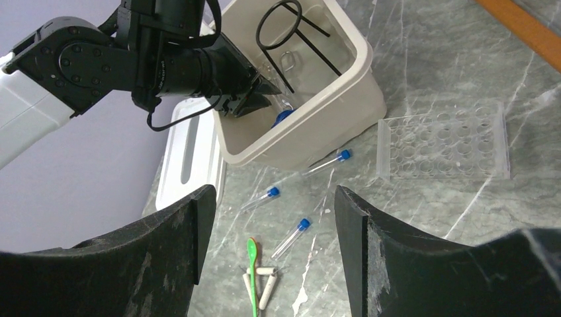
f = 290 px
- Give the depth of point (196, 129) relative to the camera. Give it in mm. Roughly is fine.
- 658mm
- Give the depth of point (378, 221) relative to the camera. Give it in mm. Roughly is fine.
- 94mm
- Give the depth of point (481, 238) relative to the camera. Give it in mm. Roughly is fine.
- 300mm
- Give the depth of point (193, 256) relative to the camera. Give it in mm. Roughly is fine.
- 118mm
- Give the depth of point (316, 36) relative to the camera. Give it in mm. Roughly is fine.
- 531mm
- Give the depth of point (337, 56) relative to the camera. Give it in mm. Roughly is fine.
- 488mm
